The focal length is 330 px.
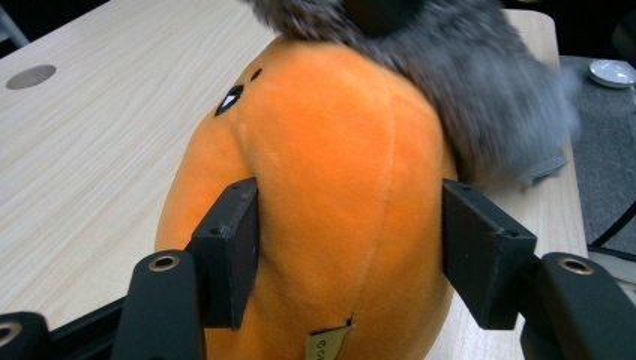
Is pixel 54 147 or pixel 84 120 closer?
pixel 54 147

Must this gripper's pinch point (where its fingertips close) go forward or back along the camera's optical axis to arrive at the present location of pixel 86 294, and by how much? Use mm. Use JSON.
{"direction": "forward", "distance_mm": 68}

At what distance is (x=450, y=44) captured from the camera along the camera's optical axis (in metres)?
0.109

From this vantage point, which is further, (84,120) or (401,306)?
(84,120)

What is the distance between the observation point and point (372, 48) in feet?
0.302

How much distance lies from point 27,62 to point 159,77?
0.629 feet

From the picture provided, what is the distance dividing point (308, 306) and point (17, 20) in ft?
6.860

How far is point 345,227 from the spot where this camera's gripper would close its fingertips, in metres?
0.037

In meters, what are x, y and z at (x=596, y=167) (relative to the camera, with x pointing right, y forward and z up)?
(0.890, 1.033, 0.042)

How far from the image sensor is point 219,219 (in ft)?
0.230

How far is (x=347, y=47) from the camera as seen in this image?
0.087 m

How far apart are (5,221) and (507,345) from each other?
0.314 m

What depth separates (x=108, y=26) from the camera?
16.82 inches

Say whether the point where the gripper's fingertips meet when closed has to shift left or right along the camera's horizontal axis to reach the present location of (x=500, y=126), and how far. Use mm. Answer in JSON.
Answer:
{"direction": "right", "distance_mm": 52}

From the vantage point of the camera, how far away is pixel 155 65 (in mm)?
345

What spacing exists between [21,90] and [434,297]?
1.446ft

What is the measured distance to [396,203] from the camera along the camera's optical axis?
7.8 cm

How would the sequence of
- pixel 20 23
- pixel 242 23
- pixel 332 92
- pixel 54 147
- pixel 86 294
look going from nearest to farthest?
pixel 332 92 → pixel 86 294 → pixel 54 147 → pixel 242 23 → pixel 20 23

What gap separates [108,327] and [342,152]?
0.198 feet

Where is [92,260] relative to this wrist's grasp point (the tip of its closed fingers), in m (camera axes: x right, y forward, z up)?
(-0.147, 0.083, -0.041)

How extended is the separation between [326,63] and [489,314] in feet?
0.232

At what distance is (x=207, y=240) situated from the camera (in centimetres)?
6.4

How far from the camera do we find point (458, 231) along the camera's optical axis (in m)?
0.082

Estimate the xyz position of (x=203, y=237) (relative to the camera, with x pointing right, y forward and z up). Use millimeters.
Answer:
(-23, 64, -11)

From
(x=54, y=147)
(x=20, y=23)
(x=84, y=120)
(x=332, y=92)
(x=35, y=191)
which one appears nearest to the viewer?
(x=332, y=92)

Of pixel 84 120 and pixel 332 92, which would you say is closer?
pixel 332 92

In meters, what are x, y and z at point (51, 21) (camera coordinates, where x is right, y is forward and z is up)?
(-1.250, 1.518, 0.745)
